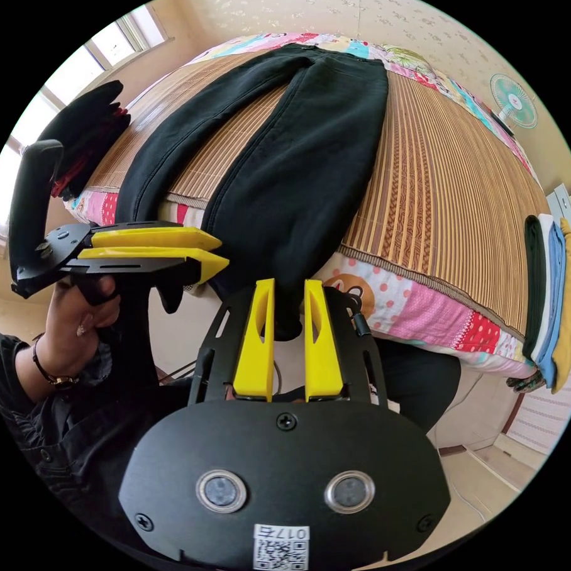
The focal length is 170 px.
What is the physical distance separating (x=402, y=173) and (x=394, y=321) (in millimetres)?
211

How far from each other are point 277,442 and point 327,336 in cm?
5.0

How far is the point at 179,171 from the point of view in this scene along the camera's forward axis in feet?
0.650

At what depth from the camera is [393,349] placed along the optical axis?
226mm

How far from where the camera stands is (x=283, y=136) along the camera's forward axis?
187 mm

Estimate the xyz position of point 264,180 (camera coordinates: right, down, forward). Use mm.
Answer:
(-23, -116, 174)

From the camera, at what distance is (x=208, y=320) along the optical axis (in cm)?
87.5

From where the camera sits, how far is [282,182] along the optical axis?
0.174m

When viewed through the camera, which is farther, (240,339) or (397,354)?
(397,354)

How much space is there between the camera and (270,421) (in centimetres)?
4.4

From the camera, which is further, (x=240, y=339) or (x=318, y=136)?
(x=318, y=136)

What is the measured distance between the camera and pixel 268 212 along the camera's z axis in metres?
0.172

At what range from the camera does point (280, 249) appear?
0.572 feet

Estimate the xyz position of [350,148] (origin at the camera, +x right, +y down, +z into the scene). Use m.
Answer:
(0.085, -0.179, 0.179)

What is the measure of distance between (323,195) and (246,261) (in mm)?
108

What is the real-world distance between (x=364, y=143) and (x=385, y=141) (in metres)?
0.078

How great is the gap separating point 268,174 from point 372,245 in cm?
14.1

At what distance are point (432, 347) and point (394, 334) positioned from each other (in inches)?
2.90

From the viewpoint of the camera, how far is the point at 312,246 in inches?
6.47

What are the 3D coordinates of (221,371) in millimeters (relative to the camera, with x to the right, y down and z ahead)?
(-26, 35, 64)

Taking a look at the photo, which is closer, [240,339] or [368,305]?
[240,339]
